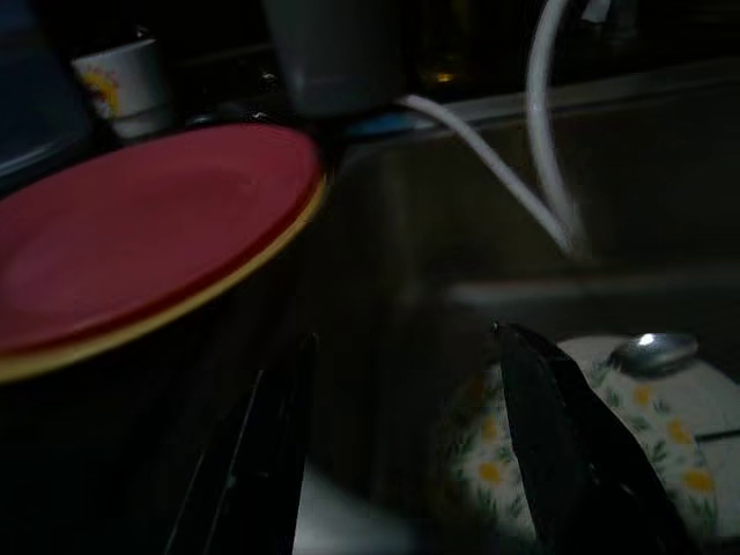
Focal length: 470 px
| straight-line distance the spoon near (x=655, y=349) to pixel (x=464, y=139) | 234 mm |
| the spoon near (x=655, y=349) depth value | 379 mm |
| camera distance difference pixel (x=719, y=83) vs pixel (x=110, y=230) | 86 mm |
